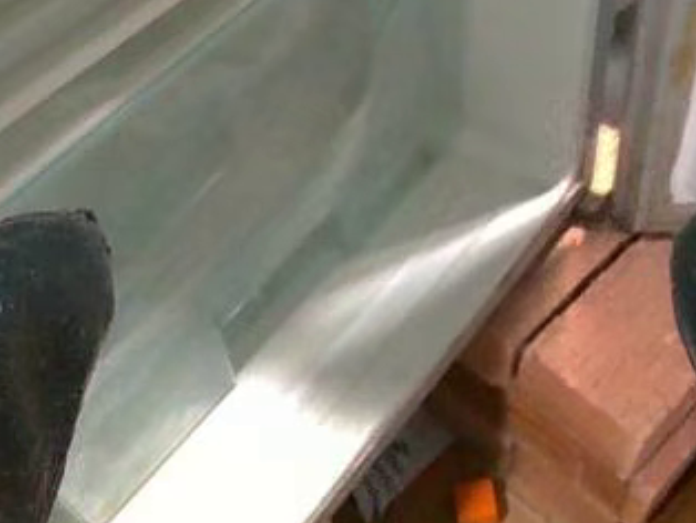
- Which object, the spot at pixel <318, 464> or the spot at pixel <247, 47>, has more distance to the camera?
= spot at pixel <318, 464>
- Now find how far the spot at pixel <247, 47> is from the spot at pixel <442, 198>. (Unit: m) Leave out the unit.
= 0.225
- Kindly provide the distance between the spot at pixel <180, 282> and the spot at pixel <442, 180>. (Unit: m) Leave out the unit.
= 0.224
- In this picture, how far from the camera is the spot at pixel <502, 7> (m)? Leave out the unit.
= 0.521
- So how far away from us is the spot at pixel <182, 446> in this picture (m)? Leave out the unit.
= 0.481
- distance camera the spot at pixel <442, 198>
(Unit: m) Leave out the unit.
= 0.582
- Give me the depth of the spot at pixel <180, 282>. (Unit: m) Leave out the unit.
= 0.428
